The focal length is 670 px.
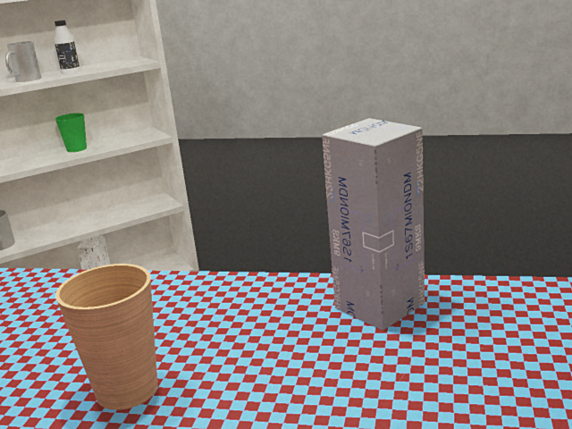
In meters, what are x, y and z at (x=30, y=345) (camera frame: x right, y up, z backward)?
(-0.263, -0.135, -0.697)

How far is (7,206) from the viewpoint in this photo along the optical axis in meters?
2.076

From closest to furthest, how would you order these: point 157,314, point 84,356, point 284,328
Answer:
1. point 84,356
2. point 284,328
3. point 157,314

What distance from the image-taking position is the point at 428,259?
2.217 metres

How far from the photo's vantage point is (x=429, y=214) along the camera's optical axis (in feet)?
8.414

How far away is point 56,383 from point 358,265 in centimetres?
30.6

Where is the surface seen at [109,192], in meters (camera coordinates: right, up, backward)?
(-0.584, 0.072, -2.228)

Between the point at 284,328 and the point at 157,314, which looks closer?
the point at 284,328

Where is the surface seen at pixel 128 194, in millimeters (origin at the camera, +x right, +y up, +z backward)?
(-530, 68, -2263)

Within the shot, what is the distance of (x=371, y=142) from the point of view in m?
0.593

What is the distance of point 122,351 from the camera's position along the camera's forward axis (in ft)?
1.830

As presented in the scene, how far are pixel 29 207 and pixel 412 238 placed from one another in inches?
67.95

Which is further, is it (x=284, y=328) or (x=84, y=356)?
(x=284, y=328)

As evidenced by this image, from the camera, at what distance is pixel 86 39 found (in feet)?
6.727

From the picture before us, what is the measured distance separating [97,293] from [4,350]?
16.3 cm

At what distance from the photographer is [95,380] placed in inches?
22.60

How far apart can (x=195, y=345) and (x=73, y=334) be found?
5.63 inches

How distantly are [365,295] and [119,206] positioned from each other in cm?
170.9

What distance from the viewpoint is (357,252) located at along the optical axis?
25.49 inches

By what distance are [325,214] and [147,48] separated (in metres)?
0.974

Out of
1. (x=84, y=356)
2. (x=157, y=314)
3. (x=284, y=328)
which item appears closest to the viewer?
(x=84, y=356)

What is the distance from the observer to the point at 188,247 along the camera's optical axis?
7.434ft

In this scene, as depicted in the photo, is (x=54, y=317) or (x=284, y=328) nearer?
(x=284, y=328)
